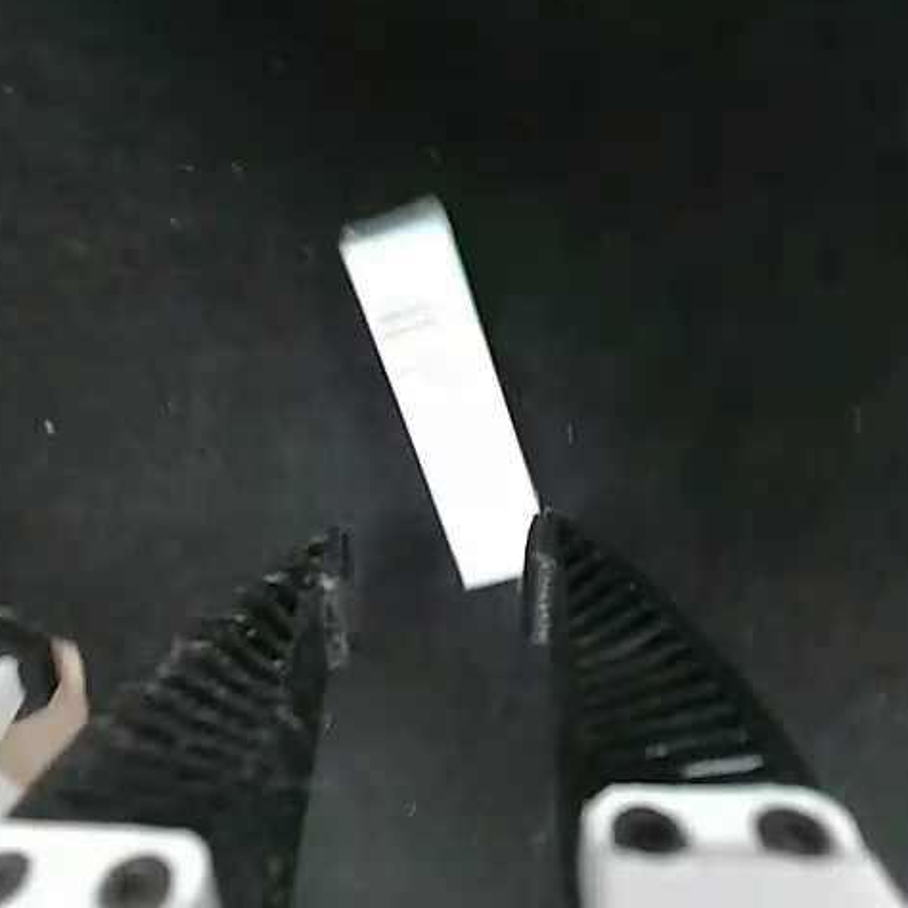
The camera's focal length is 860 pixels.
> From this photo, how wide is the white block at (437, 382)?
I'd put it at 1.7 cm.
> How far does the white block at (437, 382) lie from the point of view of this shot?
The depth is 14.1 cm.
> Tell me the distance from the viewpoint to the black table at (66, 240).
Around 13.3 cm.
